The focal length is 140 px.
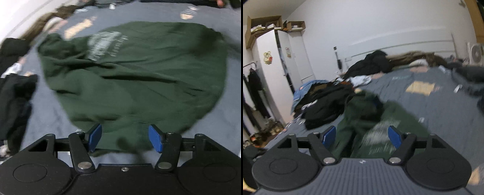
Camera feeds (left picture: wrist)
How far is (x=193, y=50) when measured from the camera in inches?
10.16

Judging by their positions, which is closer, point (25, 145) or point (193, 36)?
point (193, 36)

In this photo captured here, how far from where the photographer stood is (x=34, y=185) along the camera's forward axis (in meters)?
0.04

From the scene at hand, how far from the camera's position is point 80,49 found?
409 millimetres

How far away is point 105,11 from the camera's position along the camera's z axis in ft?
2.53

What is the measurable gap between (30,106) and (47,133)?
0.616ft

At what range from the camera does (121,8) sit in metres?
0.69

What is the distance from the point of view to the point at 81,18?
35.24 inches

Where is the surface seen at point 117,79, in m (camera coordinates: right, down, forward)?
(-0.007, -0.039, 0.300)

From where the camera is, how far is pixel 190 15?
39.6 cm

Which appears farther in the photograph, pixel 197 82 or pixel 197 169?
pixel 197 82

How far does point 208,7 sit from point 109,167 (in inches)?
25.64

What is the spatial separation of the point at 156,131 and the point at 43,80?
550 millimetres

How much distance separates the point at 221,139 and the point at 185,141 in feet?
0.48

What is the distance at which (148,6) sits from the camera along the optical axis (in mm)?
572

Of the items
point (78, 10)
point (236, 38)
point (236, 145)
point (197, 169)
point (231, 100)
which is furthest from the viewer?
point (78, 10)

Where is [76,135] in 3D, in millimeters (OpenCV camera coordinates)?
(-33, 28, 96)

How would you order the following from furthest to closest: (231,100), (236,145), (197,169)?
(231,100) > (236,145) > (197,169)

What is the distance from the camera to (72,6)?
48.63 inches

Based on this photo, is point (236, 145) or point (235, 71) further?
point (235, 71)

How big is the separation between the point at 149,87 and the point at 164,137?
17.3 cm

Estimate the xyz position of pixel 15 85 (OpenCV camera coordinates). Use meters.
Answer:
(-0.411, -0.045, 0.420)

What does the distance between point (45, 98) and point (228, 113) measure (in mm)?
512
